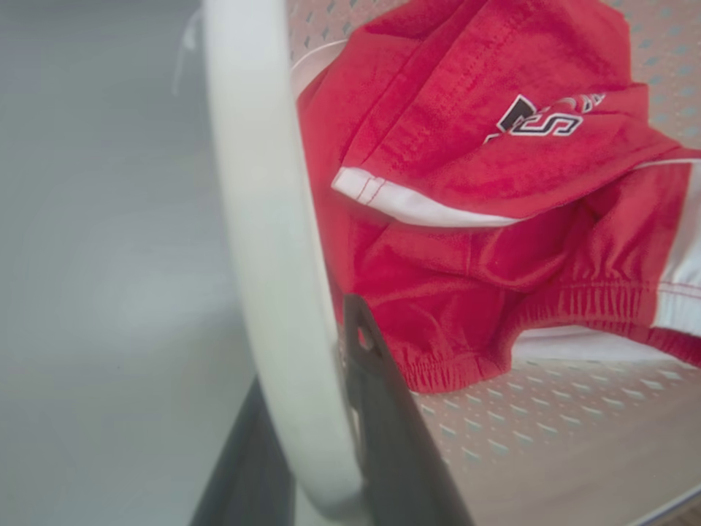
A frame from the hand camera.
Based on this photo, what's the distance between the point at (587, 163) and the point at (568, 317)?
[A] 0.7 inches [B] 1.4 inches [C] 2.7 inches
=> [C]
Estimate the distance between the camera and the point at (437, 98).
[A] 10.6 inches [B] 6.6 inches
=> [B]
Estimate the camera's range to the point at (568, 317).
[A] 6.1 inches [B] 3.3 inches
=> [A]
